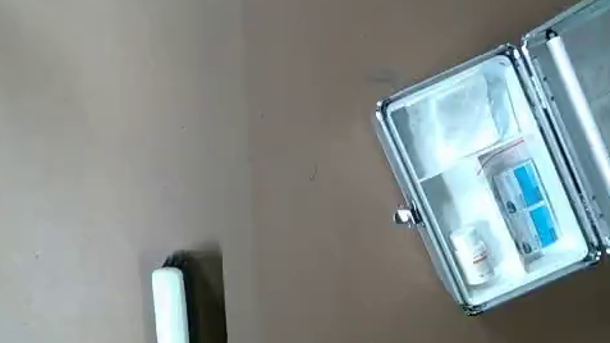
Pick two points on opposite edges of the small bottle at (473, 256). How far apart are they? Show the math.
Actual size ≈ 6.0 cm
Opposite edges: (463, 230), (484, 282)
Size in the image = √((484 - 463)² + (282 - 230)²) = 56 px
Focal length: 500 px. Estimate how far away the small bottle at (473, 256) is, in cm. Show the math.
Distance = focal length · actual size / size in the image = 500 · 6.0 / 56 = 53.6 cm
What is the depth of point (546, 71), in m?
0.501
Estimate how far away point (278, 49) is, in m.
0.627
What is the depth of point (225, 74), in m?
0.631
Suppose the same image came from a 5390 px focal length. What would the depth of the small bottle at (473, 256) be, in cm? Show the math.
Distance = focal length · actual size / size in the image = 5390 · 6.0 / 56 = 577.5 cm
